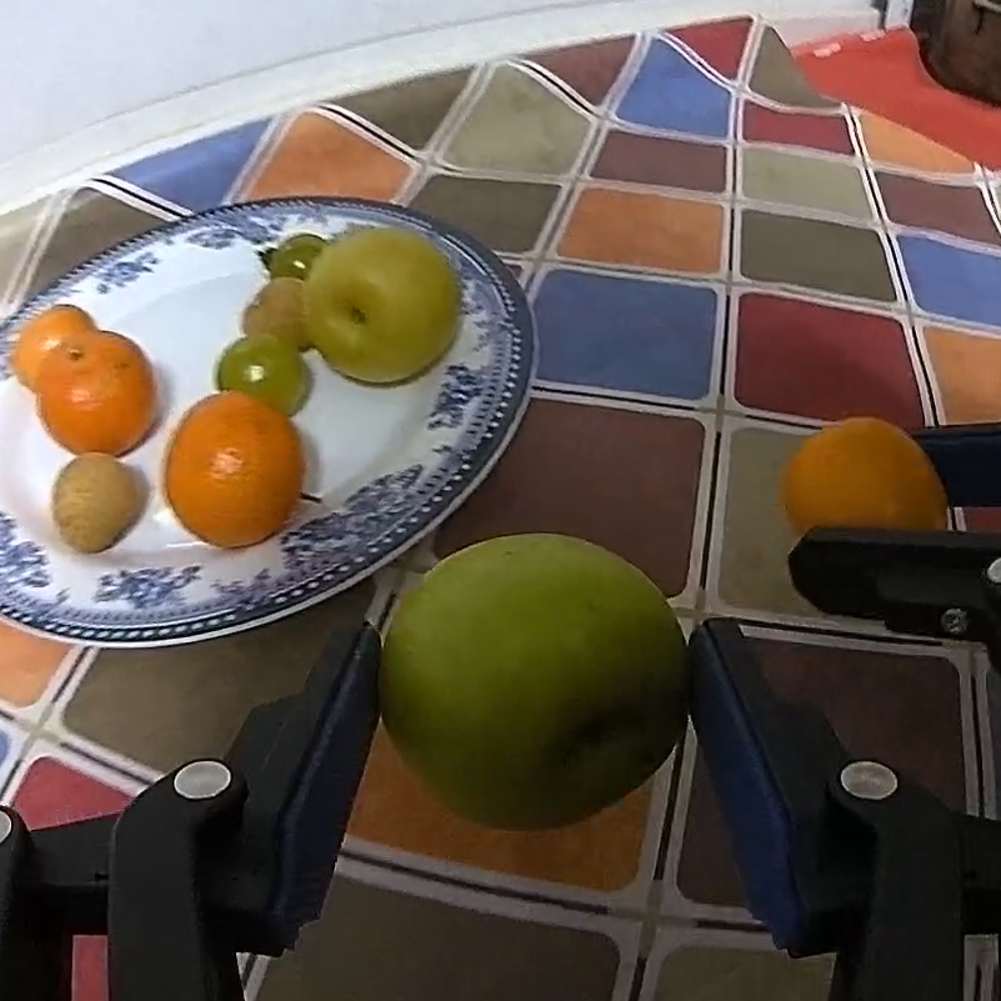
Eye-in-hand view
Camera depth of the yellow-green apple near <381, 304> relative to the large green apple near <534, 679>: farther.
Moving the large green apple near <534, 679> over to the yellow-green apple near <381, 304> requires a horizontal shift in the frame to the left.
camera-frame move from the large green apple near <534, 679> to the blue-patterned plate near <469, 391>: 20 mm to the left, 47 mm up and 130 mm forward
